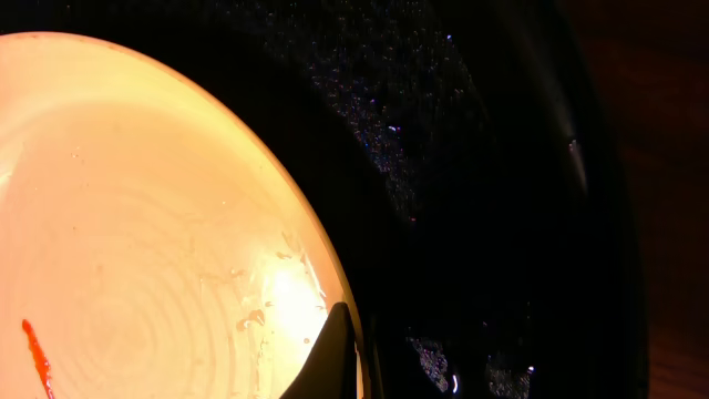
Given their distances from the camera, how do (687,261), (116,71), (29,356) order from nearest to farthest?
1. (687,261)
2. (116,71)
3. (29,356)

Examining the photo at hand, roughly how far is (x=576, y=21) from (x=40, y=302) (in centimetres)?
18.4

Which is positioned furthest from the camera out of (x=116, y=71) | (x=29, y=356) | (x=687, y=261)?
(x=29, y=356)

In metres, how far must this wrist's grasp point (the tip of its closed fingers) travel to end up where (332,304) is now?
0.008

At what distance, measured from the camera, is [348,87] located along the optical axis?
92 millimetres

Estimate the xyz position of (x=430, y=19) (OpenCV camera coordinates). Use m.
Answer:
(0.019, -0.042, 0.085)

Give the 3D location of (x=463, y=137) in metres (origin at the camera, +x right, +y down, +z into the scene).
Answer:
(0.027, -0.015, 0.087)

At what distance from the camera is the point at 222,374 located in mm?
108

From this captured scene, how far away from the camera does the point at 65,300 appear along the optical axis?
0.402 feet

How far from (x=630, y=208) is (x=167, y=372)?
0.138 meters

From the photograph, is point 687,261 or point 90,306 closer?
point 687,261

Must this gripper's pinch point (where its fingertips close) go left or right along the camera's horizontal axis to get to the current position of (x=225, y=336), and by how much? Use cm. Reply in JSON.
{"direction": "left", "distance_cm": 3.7}

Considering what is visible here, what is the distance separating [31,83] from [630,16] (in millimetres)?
166

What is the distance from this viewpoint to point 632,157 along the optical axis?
3.20 inches

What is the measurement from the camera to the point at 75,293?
0.121 meters

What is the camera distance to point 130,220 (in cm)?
11.1

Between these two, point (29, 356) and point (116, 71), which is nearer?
point (116, 71)

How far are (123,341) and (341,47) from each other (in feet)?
0.380

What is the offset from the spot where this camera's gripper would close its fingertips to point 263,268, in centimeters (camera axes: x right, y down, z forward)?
(-2.4, -1.5, 0.5)

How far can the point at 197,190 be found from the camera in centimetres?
10.3

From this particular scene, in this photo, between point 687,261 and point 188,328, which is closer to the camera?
point 687,261

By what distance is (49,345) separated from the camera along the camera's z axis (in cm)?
12.7

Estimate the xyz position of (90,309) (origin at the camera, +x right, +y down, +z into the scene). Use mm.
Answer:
(-88, 38, 120)

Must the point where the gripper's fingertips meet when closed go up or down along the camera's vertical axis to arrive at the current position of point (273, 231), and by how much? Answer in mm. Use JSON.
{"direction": "up", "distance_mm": 26}

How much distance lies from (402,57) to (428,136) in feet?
0.067

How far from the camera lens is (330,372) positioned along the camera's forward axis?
0.199 feet
